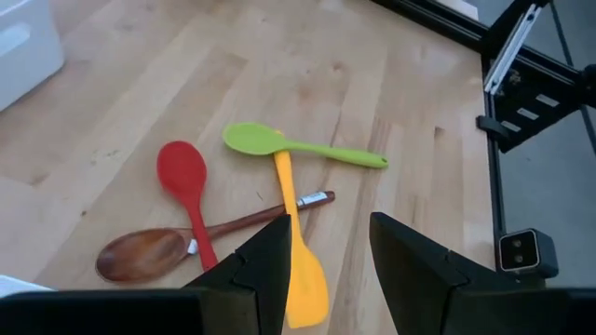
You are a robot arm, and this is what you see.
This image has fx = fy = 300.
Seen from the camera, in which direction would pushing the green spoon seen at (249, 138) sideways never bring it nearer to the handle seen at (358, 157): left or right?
Left

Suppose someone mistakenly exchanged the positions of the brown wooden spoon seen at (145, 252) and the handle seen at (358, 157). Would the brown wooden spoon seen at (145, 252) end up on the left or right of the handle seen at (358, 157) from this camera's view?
Right

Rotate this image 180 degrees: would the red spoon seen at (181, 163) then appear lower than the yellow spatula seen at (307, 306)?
Yes

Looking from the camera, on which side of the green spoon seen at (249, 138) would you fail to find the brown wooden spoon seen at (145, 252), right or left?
Right

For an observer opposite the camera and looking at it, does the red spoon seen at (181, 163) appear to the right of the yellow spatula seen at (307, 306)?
Yes

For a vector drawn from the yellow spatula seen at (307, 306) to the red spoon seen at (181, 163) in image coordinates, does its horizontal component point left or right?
Left

